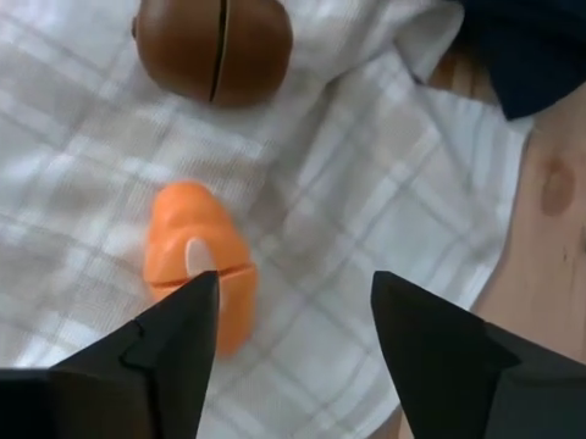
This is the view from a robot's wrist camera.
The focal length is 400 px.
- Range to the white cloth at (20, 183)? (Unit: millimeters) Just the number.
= 160
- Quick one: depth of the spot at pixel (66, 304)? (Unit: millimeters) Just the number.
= 159
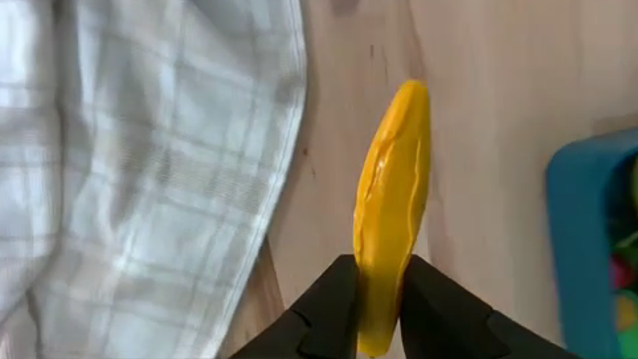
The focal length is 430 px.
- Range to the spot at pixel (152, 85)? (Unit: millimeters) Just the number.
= 226
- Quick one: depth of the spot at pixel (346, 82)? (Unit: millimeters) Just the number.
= 225
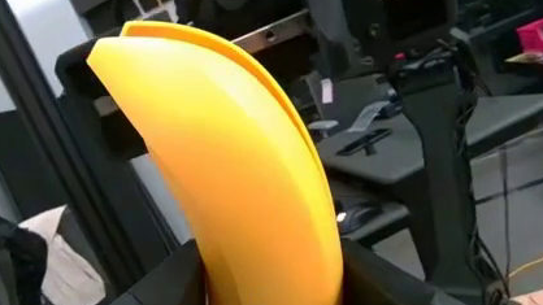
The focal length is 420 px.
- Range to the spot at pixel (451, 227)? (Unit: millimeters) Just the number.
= 475
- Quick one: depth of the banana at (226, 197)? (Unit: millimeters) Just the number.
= 82
